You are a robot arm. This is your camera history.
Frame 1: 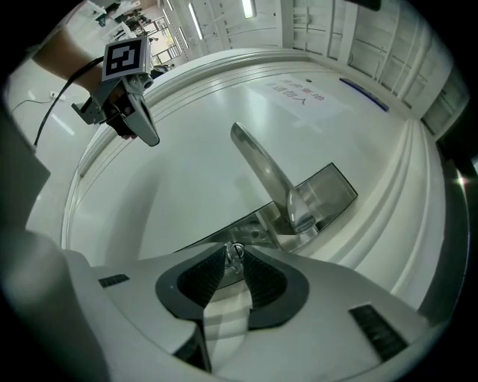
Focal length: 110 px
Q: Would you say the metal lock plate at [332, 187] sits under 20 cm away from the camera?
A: yes
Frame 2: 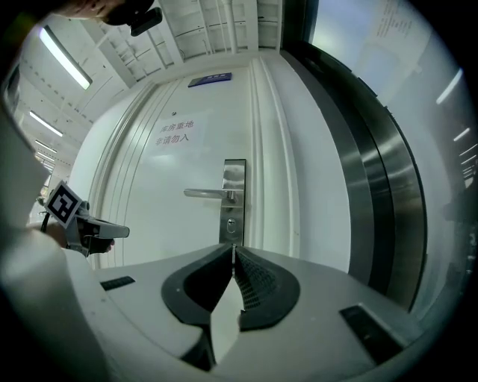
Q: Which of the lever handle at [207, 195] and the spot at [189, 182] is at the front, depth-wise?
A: the lever handle at [207, 195]
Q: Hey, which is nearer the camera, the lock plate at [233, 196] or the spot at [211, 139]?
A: the lock plate at [233, 196]
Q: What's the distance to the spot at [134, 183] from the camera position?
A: 39.2 cm
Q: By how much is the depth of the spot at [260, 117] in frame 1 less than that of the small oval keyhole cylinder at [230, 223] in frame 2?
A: 7.5 cm
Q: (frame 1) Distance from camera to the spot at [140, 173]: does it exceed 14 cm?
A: yes
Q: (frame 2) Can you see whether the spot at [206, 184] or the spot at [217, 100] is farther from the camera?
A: the spot at [217, 100]
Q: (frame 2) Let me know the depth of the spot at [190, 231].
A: 31.8 cm
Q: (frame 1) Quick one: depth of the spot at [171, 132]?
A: 26.7 cm
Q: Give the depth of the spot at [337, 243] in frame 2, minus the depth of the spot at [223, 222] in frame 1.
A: 8.1 cm
